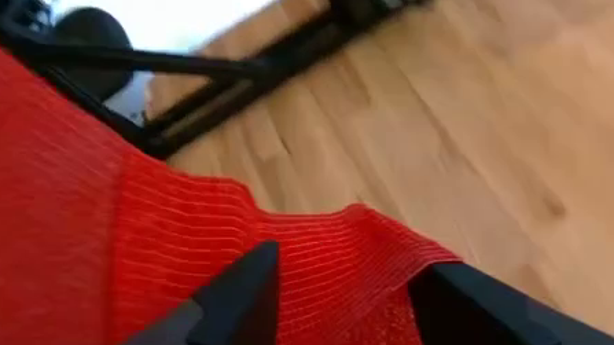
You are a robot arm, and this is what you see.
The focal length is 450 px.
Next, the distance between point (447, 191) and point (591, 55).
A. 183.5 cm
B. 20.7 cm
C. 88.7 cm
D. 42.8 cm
B. 20.7 cm
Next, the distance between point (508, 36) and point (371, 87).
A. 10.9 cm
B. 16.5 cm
B. 16.5 cm
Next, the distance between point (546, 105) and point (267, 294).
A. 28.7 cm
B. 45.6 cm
B. 45.6 cm
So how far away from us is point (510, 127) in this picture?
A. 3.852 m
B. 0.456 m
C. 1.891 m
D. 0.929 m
B. 0.456 m
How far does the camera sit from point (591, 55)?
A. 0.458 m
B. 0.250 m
A. 0.458 m
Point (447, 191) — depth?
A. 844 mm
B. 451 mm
B. 451 mm
